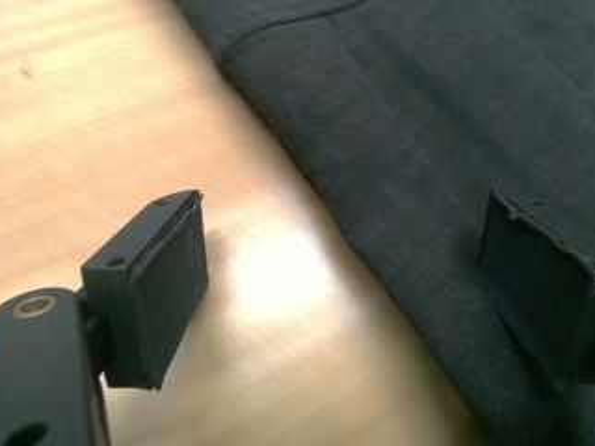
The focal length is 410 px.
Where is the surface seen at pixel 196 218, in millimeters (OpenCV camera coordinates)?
(-22, -1, 88)

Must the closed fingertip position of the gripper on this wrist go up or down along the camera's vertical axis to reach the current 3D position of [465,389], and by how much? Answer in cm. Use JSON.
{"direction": "down", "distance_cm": 3.3}

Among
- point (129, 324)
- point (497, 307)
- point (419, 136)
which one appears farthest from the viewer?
point (419, 136)

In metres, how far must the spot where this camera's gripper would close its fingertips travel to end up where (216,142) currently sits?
0.049

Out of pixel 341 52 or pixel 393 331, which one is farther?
pixel 341 52

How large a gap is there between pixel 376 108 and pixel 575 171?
2.30 inches

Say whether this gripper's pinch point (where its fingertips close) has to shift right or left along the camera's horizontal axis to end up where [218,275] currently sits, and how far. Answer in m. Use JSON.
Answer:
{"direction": "left", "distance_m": 0.036}

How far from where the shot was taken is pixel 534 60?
0.130 metres

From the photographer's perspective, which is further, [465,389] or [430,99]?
[430,99]

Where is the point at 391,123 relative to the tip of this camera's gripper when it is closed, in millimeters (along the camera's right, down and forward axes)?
(11, -30, 0)

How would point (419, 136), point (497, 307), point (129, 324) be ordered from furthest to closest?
1. point (419, 136)
2. point (497, 307)
3. point (129, 324)

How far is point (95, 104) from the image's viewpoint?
0.128m

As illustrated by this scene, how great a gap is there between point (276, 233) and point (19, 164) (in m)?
0.077

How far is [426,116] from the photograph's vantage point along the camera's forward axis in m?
0.114

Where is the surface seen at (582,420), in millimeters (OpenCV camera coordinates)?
(60, 41, 80)

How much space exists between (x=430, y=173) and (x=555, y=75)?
6.4 centimetres

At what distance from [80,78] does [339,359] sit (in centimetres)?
11.7

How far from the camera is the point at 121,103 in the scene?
5.04 inches

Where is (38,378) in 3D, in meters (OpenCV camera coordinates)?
(-0.032, 0.019, 0.052)

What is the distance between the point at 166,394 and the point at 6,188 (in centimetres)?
7.4

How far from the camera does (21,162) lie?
120mm

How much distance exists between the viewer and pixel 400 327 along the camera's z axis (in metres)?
0.095

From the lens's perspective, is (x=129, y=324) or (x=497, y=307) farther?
(x=497, y=307)

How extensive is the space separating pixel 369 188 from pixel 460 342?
4.2 cm

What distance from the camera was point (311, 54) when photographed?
12.0cm

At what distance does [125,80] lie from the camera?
13.2 cm

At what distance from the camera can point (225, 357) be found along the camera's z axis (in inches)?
3.88
